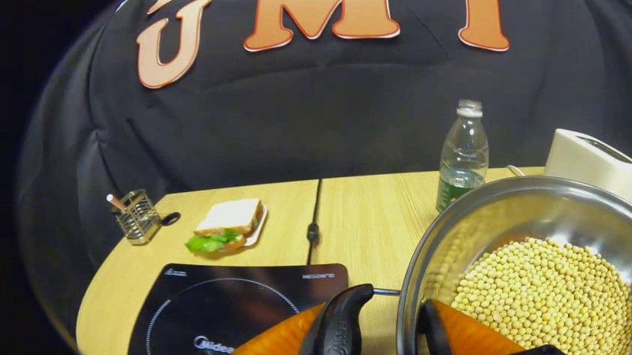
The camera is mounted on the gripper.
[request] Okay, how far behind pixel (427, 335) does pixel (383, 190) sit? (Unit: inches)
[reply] My estimate is 16.8 in.
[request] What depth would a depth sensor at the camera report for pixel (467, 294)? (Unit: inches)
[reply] 5.5 in from the camera.
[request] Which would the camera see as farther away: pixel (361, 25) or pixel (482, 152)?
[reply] Looks like pixel (361, 25).
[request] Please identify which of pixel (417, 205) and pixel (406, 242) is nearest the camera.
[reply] Pixel (406, 242).
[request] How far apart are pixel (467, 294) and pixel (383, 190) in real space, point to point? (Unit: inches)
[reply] I get 14.8 in.
